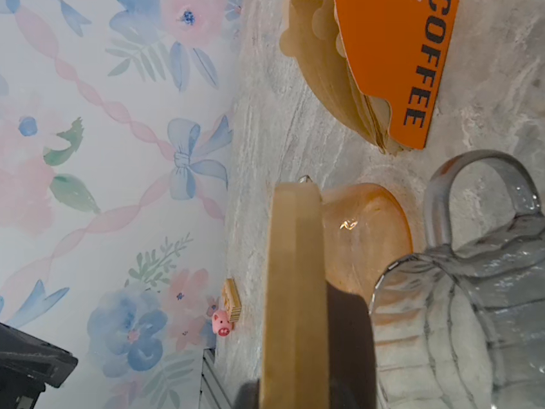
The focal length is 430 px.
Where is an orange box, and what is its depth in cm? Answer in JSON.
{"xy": [369, 9], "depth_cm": 26.2}
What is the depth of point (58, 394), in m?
0.722
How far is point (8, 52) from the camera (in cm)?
69.9
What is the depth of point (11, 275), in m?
0.690
